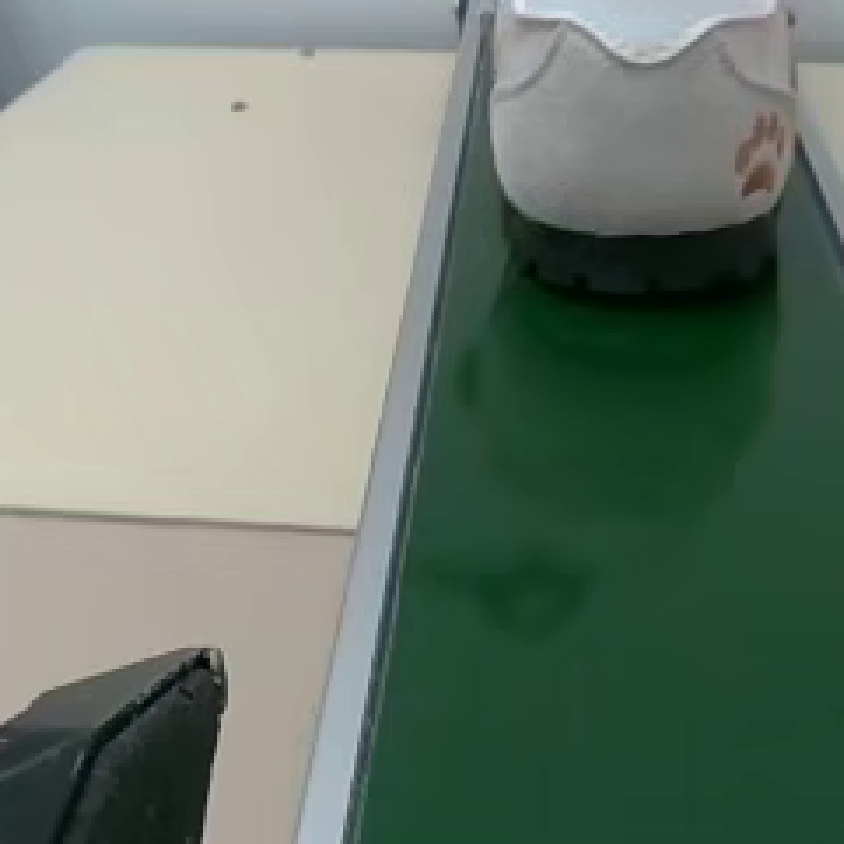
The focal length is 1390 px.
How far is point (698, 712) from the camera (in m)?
0.17
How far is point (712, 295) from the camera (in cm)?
27.1
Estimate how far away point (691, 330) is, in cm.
25.9
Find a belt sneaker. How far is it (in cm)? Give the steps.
Location: (642, 89)
Opposite edges: (492, 43), (793, 43)
Size in the image = 793 - 492 = 301 px
Physical size ≈ 5.5 cm
Distance from the camera = focal length · physical size / size in the image = 1390 · 5.5 / 301 = 25.4 cm
